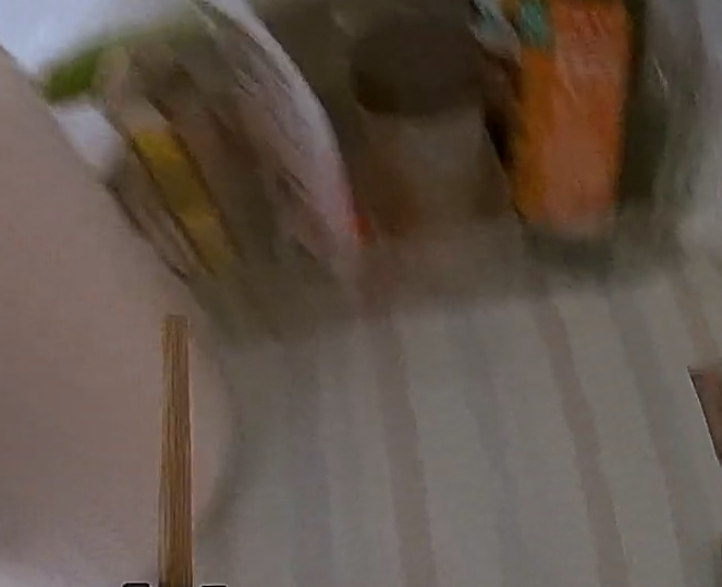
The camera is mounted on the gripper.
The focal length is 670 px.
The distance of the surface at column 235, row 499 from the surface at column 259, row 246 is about 121 millimetres.
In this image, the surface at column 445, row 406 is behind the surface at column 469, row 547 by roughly 41 millimetres.
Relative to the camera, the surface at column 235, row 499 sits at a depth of 286 millimetres.
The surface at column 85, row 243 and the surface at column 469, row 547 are 188 millimetres apart.
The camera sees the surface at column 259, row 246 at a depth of 328 millimetres.
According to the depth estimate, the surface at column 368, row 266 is 313 millimetres from the camera.
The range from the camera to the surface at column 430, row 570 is 258 millimetres.
